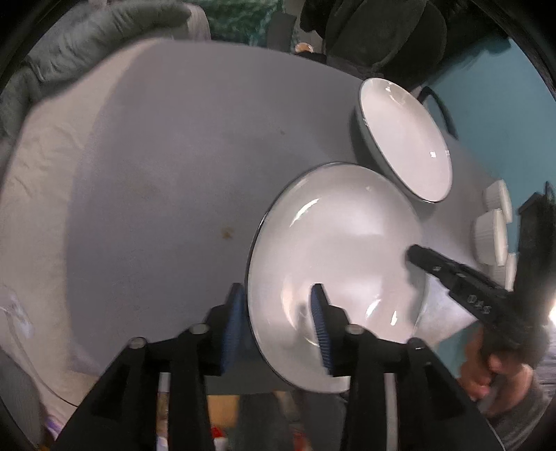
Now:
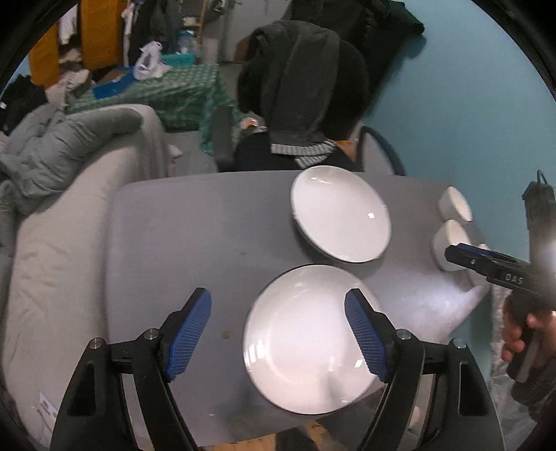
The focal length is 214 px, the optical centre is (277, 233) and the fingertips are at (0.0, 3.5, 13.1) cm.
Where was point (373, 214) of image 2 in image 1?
[435, 154]
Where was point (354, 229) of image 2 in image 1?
[415, 158]
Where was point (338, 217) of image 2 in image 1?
[401, 139]
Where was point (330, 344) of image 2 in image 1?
[357, 278]
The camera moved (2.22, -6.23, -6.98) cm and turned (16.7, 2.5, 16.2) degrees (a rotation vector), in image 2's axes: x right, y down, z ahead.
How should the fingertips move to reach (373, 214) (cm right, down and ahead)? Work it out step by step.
Match in image 1: (435, 154)
Lens distortion: too large to triangulate
Depth by eye: about 33.5 cm
Right of the camera: about 16.2 cm
Down from the camera: about -3.3 cm
From the fingertips = (right, down, depth) - fingertips = (16.2, -3.3, 33.5) - (0.0, 3.5, 13.1) = (16.2, -6.8, 20.4) cm
Would closing now pinch that exact spot? no
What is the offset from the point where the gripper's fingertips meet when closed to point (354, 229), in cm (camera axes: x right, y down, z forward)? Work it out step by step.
Match in image 1: (415, 158)
Lens distortion: too large to triangulate
Depth by eye: about 32.6 cm
Right of the camera: about 12.3 cm
Down from the camera: about -0.7 cm
From the fingertips = (right, down, depth) - fingertips = (12.3, -0.7, 32.6) - (0.0, 3.5, 13.1) = (12.3, -4.2, 19.5) cm
Would closing now pinch that exact spot? no
